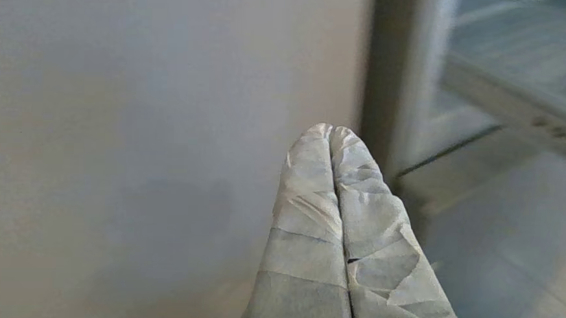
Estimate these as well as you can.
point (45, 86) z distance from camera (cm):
22.1
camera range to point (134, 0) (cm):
22.8
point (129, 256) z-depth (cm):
31.2
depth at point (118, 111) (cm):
25.2
